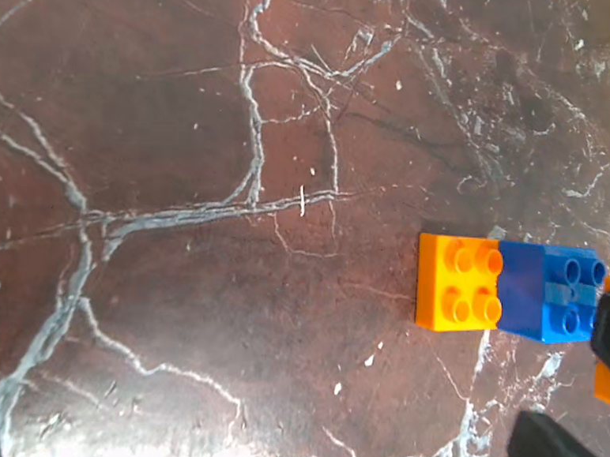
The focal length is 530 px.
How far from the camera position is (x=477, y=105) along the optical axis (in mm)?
222

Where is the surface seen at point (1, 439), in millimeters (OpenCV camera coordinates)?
(-76, 48, 134)

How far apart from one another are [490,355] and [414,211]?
0.224 ft

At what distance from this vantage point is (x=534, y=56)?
24.0 centimetres

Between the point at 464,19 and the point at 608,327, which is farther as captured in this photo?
the point at 464,19

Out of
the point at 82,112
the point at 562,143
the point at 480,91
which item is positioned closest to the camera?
the point at 82,112

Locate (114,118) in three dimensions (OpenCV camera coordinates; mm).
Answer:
(-54, -29, 142)

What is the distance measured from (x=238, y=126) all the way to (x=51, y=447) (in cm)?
9.6

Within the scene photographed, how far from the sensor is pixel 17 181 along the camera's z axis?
0.425ft

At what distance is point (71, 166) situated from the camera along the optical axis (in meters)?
0.137

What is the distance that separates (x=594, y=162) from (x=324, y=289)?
16.3 centimetres

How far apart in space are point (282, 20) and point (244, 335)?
0.313ft

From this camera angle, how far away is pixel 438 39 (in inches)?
8.18

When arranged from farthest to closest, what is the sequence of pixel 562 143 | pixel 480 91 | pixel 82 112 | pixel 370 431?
pixel 562 143
pixel 480 91
pixel 370 431
pixel 82 112

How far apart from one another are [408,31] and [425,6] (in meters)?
0.014

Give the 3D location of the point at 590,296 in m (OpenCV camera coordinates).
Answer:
(0.103, 0.021, 0.213)

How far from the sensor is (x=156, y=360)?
155mm

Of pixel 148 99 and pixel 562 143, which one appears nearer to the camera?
pixel 148 99

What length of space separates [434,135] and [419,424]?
101mm

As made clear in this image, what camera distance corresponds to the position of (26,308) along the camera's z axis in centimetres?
13.4

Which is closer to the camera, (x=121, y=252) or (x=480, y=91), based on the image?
(x=121, y=252)

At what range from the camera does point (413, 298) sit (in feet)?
0.685

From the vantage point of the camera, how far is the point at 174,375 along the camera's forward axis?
158 millimetres
